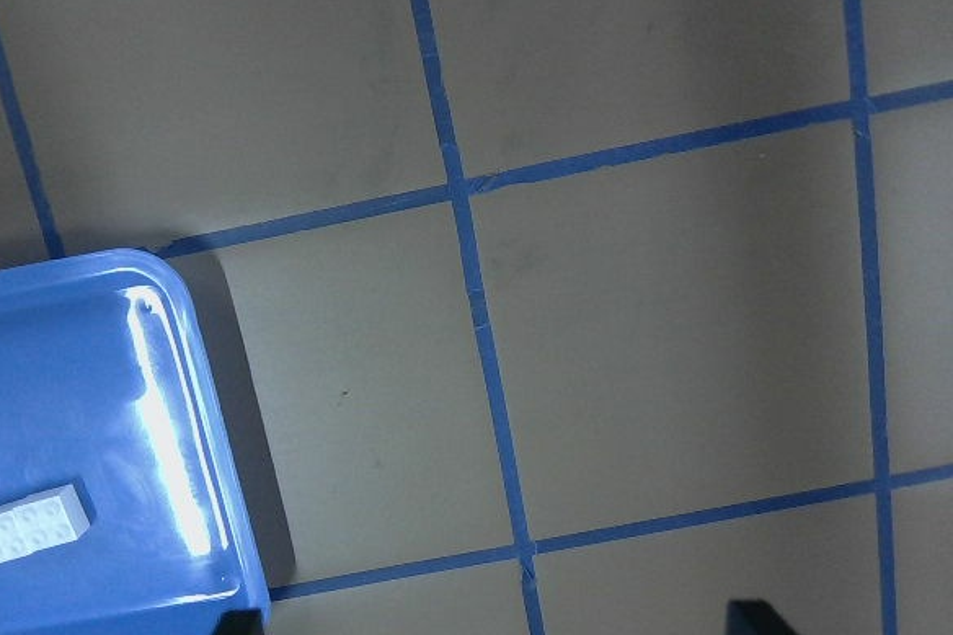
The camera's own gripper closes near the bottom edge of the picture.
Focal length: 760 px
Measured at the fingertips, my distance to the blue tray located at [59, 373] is 0.40 m.
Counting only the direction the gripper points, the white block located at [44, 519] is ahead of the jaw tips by 0.31 m.
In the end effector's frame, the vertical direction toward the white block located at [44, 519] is down.
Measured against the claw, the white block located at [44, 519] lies left.
